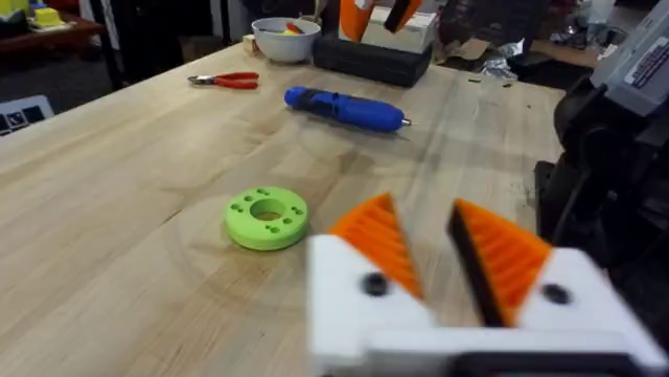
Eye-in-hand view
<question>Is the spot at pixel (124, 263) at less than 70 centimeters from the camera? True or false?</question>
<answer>true</answer>
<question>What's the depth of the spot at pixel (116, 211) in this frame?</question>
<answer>around 42.1 centimeters</answer>
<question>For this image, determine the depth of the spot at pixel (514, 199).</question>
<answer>around 49.7 centimeters</answer>
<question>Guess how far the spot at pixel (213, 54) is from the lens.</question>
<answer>around 87.3 centimeters</answer>
